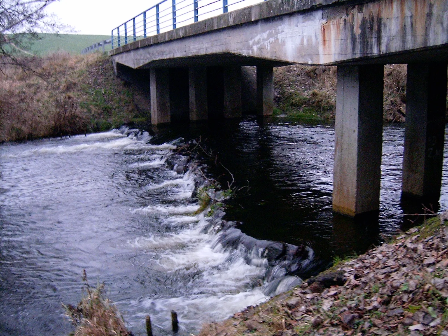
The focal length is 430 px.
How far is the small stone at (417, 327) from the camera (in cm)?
313.1
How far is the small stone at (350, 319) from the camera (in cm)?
360.4
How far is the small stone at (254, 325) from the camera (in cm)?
423.0
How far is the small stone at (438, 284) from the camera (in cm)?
350.0
